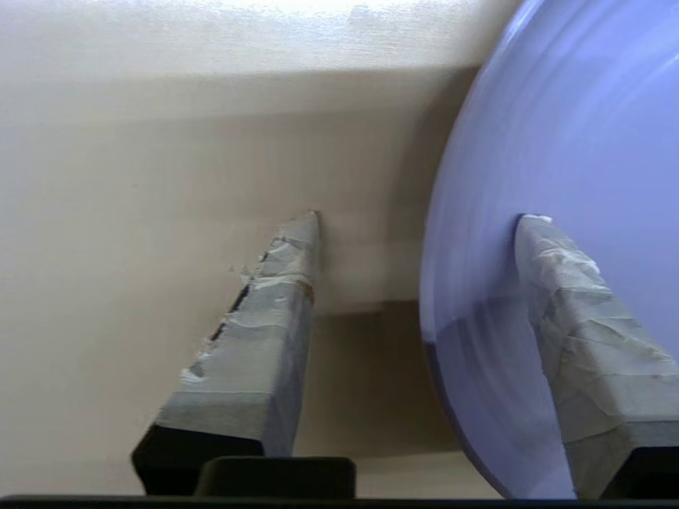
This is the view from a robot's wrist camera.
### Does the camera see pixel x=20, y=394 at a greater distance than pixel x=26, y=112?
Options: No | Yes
Yes

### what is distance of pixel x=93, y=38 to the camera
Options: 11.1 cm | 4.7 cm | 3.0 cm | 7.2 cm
11.1 cm

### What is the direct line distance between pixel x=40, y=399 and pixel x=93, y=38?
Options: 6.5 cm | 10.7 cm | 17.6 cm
10.7 cm

